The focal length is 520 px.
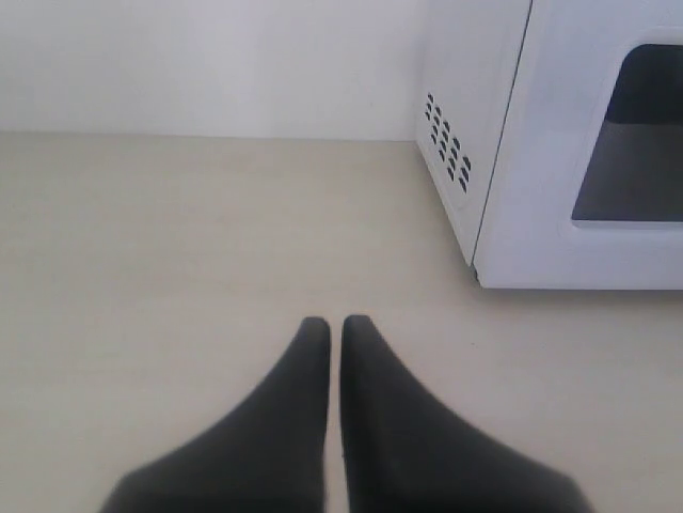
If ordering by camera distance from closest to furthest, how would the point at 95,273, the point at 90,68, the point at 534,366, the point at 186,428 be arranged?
the point at 186,428
the point at 534,366
the point at 95,273
the point at 90,68

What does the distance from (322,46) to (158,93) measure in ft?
0.622

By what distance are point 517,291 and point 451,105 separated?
172 mm

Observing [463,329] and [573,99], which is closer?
[573,99]

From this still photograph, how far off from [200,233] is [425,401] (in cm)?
41.3

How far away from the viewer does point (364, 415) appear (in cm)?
7.6

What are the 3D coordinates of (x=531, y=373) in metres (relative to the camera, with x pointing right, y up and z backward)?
(0.126, -0.092, -0.345)

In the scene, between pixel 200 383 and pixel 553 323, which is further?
pixel 553 323

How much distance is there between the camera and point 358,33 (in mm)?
560

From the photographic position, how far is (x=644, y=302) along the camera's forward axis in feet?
1.332

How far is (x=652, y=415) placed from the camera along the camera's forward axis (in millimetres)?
321

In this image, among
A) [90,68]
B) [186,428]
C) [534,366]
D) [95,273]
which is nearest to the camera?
[186,428]

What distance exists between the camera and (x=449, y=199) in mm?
469

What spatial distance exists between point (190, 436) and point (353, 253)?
20.5cm

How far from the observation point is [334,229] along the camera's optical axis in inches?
18.98

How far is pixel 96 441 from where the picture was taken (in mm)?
296

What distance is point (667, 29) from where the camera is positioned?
0.289 meters

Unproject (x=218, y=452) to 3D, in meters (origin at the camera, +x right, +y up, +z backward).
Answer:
(-0.014, -0.026, -0.062)

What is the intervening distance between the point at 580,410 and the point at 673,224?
0.492ft

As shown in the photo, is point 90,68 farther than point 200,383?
Yes

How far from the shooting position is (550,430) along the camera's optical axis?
0.308 m

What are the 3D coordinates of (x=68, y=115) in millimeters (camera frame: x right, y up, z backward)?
(-305, 131, -598)

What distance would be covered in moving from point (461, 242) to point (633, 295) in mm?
136
